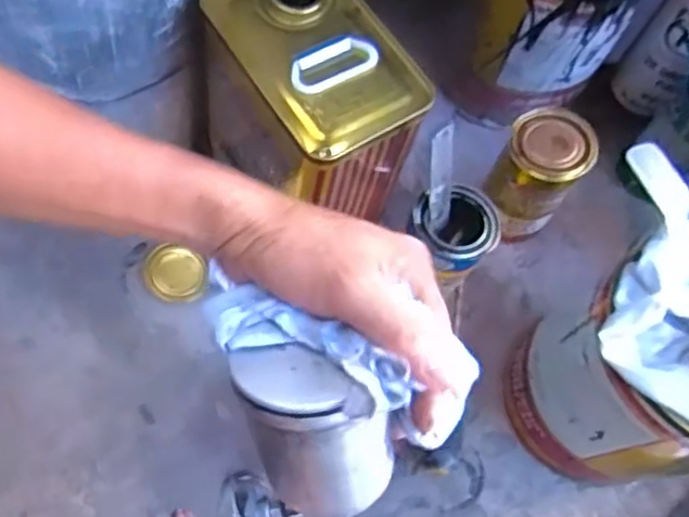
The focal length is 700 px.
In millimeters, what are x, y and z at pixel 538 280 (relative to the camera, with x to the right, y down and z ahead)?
(188, 23, 729)

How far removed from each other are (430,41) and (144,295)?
43.0 centimetres

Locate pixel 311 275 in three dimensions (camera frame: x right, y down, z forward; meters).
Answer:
(-0.016, 0.008, 0.325)

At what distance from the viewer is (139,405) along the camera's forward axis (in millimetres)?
622

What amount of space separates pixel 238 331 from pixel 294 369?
34 mm

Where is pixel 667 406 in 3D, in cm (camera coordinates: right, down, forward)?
(19.9, 9.4, 46.7)

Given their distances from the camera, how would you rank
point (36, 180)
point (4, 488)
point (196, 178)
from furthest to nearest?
point (4, 488)
point (196, 178)
point (36, 180)

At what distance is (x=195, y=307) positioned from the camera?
660mm

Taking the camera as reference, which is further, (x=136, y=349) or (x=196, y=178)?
(x=136, y=349)

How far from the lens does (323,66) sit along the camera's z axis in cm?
49.6

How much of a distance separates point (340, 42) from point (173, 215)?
231mm

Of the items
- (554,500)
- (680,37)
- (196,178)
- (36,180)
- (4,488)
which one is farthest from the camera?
(680,37)

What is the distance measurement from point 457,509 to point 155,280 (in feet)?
1.138

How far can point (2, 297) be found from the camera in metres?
0.642

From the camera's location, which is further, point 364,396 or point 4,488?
point 4,488

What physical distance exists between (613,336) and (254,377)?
0.825ft

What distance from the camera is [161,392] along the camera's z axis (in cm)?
63.0

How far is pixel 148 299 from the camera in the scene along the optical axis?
0.657 m

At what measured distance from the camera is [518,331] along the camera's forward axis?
0.712 metres

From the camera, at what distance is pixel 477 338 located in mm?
719

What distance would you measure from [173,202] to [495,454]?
1.441ft

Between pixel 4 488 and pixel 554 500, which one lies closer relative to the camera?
pixel 4 488

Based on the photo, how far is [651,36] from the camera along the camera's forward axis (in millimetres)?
728
